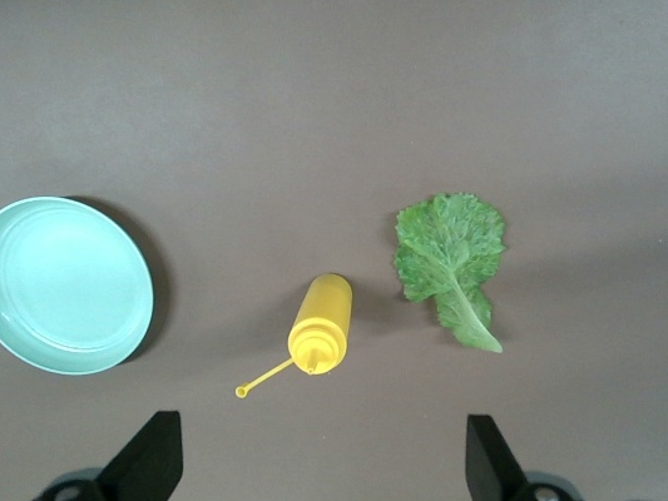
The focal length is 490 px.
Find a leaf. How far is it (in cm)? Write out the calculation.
Position in the image: (450, 249)
Edge pixels: (448, 327), (451, 194)
Size in the image = √((451 − 448)² + (327 − 194)²) = 133 px
Actual size ≈ 13.8 cm
Depth = focal length × actual size / size in the image = 490 × 13.8 / 133 = 50.8 cm
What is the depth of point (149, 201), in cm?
51.2
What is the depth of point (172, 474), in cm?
14.3
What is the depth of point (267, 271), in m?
0.52
